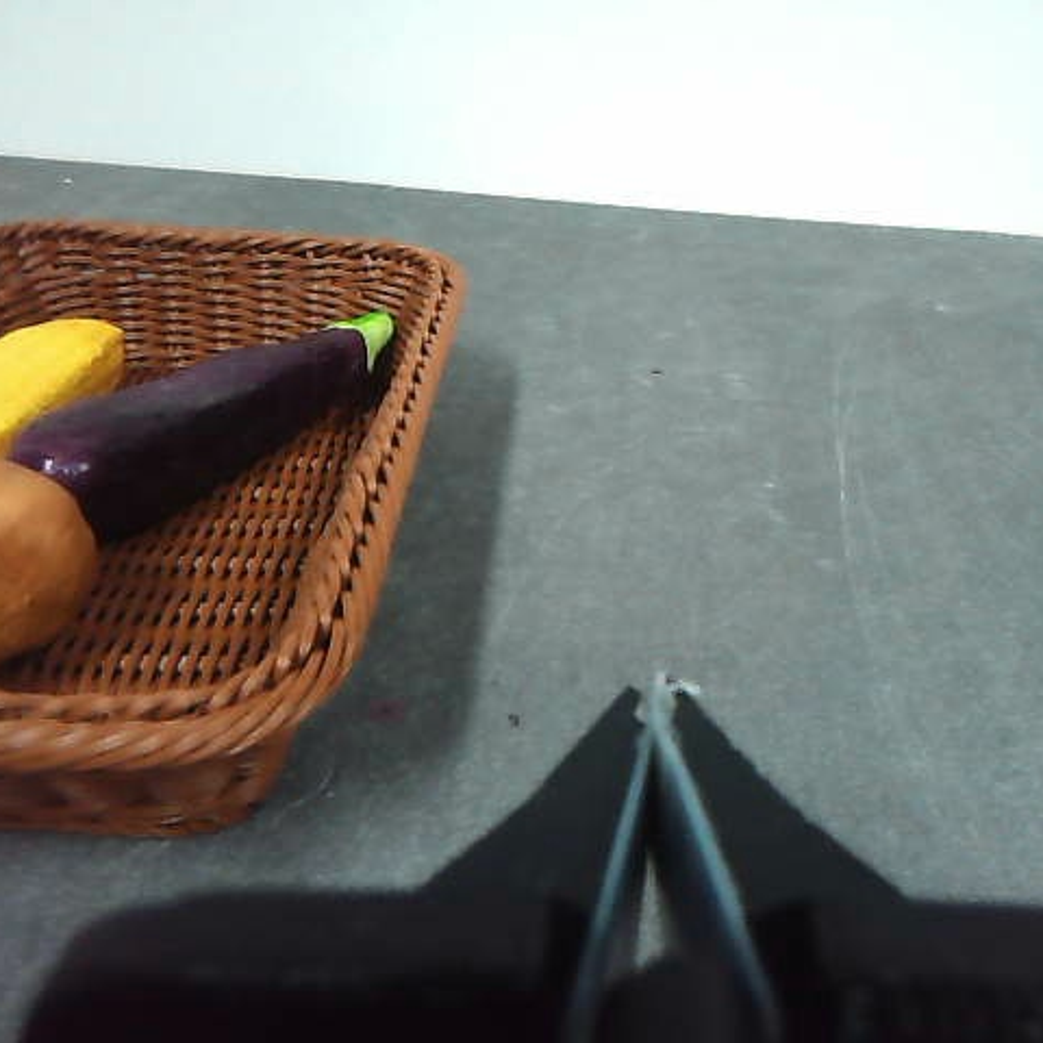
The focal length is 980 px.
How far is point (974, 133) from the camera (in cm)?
69.2
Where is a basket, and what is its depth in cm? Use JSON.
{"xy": [390, 466], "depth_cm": 28.9}
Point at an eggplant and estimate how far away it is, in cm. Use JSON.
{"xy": [181, 426], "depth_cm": 30.9}
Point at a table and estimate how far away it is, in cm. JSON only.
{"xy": [931, 546], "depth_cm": 38.0}
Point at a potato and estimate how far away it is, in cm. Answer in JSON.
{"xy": [16, 570], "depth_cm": 23.6}
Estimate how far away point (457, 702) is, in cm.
28.7
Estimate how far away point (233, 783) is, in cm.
23.4
